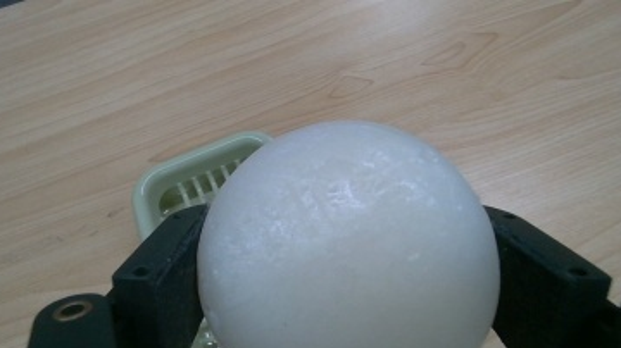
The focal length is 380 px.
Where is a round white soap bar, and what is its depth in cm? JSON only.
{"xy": [351, 262], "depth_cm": 6.8}
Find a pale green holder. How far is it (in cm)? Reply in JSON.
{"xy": [180, 185], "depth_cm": 20.9}
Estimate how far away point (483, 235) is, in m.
0.076
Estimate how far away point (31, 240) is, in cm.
22.3
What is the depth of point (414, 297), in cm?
6.8
